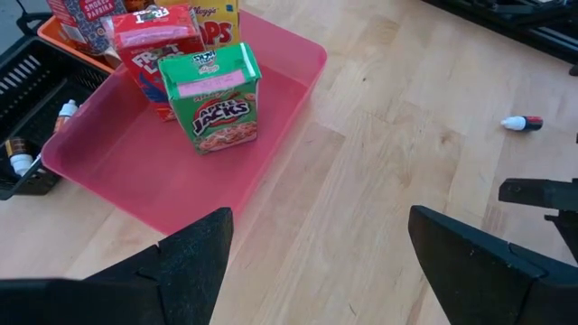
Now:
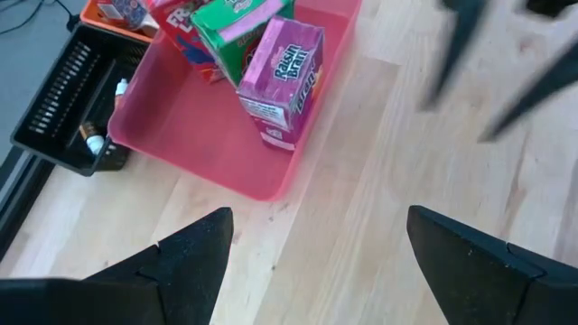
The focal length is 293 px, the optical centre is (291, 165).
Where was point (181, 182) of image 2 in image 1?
[114, 217]
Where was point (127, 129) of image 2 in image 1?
[63, 155]
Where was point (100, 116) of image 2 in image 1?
[35, 131]
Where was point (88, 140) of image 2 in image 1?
[13, 157]
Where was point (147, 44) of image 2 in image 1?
[107, 74]
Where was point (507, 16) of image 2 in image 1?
[434, 112]
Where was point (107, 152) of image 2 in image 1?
[34, 175]
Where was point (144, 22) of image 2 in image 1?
[107, 51]
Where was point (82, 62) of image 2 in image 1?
[27, 75]
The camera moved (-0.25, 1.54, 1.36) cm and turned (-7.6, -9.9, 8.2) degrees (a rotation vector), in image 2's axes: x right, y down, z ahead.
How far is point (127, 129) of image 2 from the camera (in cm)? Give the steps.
Match in image 1: (63, 155)
Lens distortion: small
Without the rotation = (63, 155) rotated by (7.6, 9.9, -8.2) degrees = (132, 145)
Shift in y = 145 − 129 = 16 px
Pixels from centre = 145 − 165 = -20 px
Depth = (focal length × move down − pixels from centre × move ahead) / shift = (293 × 1.54 − (-20) × 1.36) / 16 = (451.22 − (-27.2)) / 16 = 478.42 / 16 = 29.9 cm
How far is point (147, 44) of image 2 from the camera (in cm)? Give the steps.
Match in image 1: (107, 74)
Lens distortion: small
Without the rotation = (107, 74) rotated by (7.6, 9.9, -8.2) degrees = (152, 63)
Shift in y = 63 − 44 = 19 px
Pixels from centre = 63 − 165 = -102 px
Depth = (focal length × move down − pixels from centre × move ahead) / shift = (293 × 1.54 − (-102) × 1.36) / 19 = (451.22 − (-138.72)) / 19 = 589.94 / 19 = 31.0 cm
